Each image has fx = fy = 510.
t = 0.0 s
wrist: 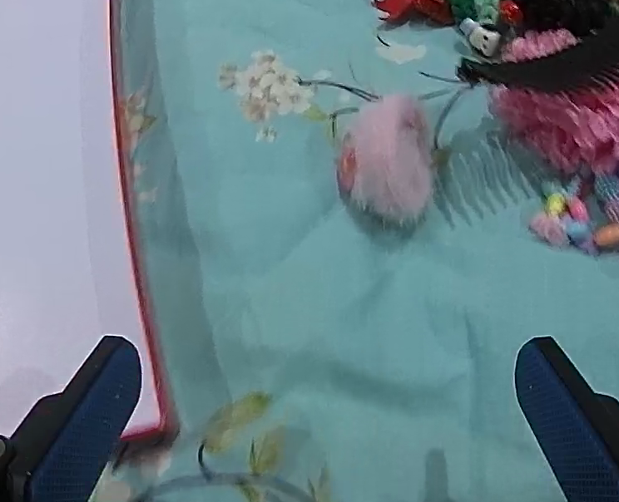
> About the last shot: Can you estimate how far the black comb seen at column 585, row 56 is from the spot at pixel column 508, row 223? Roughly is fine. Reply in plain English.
Measured in 3D, the distance from the spot at pixel column 508, row 223 to the black comb seen at column 585, row 56 is 3 in.
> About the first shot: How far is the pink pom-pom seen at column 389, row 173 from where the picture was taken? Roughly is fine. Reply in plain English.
Looking through the camera, the pink pom-pom seen at column 389, row 173 is about 8 in away.
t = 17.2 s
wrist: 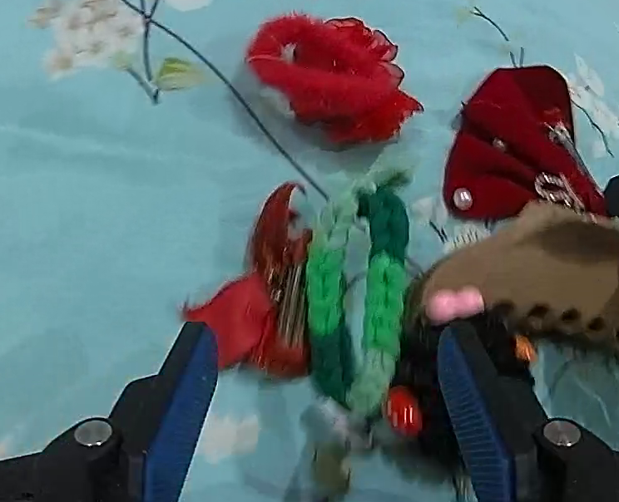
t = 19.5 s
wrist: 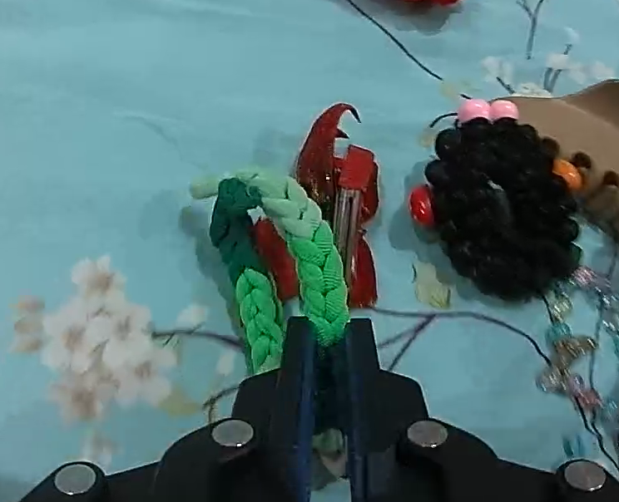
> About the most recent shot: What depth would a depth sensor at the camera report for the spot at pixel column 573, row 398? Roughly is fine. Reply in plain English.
The scene depth at the spot at pixel column 573, row 398 is 6 in.
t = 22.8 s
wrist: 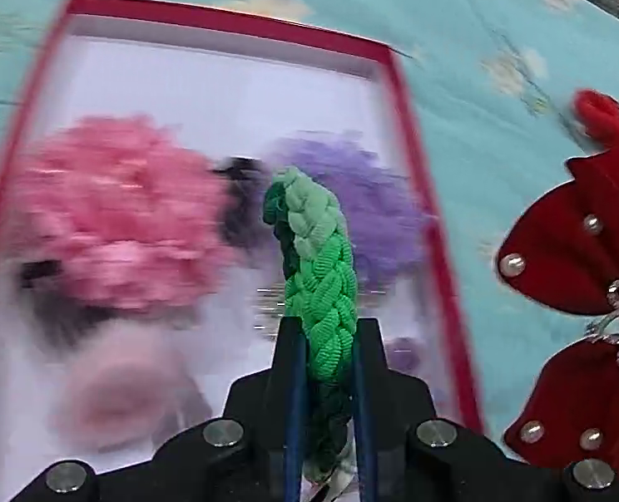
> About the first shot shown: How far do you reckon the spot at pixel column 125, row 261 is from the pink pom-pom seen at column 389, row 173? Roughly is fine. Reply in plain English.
The actual distance between the spot at pixel column 125, row 261 and the pink pom-pom seen at column 389, row 173 is close to 4 in.
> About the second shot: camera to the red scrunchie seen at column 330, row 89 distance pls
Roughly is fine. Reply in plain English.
The range from the camera to the red scrunchie seen at column 330, row 89 is 7 in.
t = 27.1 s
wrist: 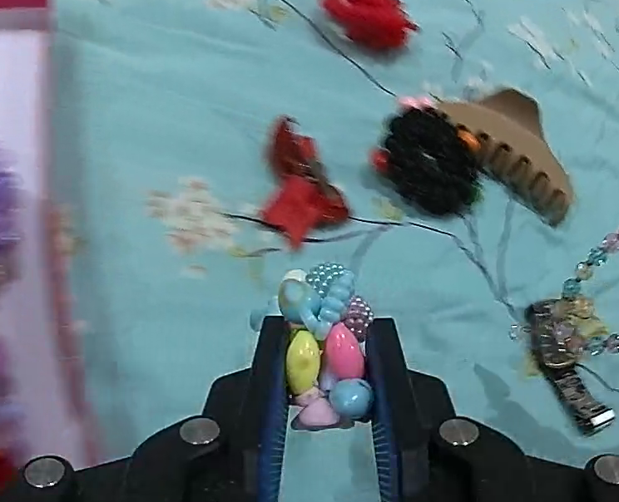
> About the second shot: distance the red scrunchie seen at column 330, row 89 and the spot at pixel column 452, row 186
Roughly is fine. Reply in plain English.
From the red scrunchie seen at column 330, row 89 to the spot at pixel column 452, row 186 it is 3 in.
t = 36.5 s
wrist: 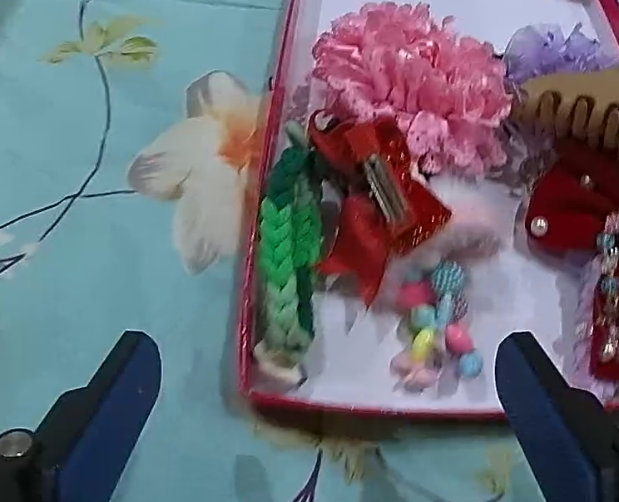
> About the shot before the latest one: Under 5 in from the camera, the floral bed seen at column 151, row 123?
No
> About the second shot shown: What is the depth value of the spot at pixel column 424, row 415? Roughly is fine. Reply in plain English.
The camera is separated from the spot at pixel column 424, row 415 by 6 in.
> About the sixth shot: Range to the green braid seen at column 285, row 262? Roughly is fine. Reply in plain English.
The distance from the camera to the green braid seen at column 285, row 262 is 7 in.
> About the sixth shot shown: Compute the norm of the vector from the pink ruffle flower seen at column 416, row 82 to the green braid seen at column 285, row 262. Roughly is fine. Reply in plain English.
The straight-line distance between the pink ruffle flower seen at column 416, row 82 and the green braid seen at column 285, row 262 is 4 in.
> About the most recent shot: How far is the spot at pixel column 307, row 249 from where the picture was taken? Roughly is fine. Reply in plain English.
Along the camera's viewing axis, the spot at pixel column 307, row 249 is 7 in out.
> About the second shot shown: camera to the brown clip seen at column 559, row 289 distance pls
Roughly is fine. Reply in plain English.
The depth of the brown clip seen at column 559, row 289 is 7 in.
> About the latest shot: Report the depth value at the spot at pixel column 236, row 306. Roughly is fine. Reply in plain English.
The spot at pixel column 236, row 306 is at a depth of 8 in.
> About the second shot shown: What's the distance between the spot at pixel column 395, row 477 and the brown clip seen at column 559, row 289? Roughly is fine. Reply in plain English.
The direct distance between the spot at pixel column 395, row 477 and the brown clip seen at column 559, row 289 works out to 4 in.
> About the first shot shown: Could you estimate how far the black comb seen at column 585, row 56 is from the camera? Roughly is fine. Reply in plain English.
Relative to the camera, the black comb seen at column 585, row 56 sits at a depth of 8 in.
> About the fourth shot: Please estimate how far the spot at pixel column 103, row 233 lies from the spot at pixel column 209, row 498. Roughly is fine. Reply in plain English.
The distance of the spot at pixel column 103, row 233 from the spot at pixel column 209, row 498 is about 5 in.
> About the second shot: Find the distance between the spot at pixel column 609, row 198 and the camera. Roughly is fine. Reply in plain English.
The camera sees the spot at pixel column 609, row 198 at a depth of 7 in.
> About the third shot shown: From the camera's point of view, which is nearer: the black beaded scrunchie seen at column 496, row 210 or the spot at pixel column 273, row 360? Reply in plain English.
The black beaded scrunchie seen at column 496, row 210 and the spot at pixel column 273, row 360 differ in depth, and the closer of them is the spot at pixel column 273, row 360.
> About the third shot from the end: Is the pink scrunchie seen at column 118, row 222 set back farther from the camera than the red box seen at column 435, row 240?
No
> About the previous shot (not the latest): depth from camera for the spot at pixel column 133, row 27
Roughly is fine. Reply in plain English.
By my estimate, the spot at pixel column 133, row 27 is 11 in from the camera.
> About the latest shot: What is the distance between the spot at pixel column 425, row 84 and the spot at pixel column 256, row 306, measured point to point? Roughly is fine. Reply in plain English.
The vector from the spot at pixel column 425, row 84 to the spot at pixel column 256, row 306 has a length of 4 in.
